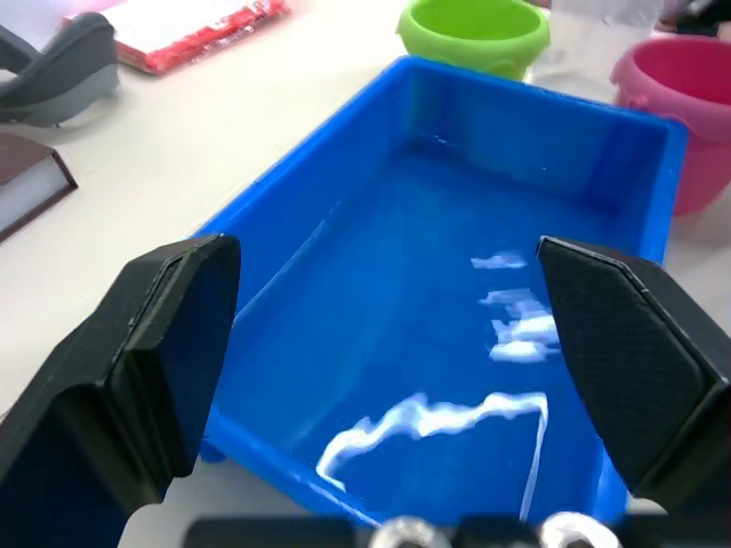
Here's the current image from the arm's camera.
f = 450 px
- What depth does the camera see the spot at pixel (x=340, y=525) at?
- 4.8 centimetres
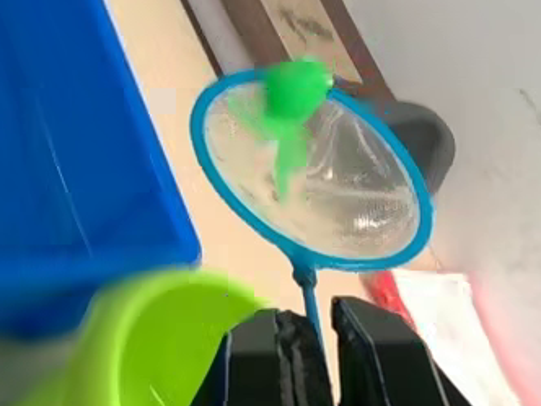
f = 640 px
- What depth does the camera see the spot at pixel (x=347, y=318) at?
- 8.2 centimetres
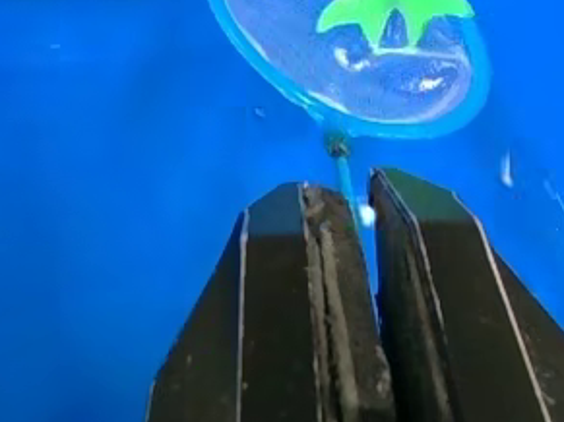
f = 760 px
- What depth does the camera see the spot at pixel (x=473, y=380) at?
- 6.2 centimetres
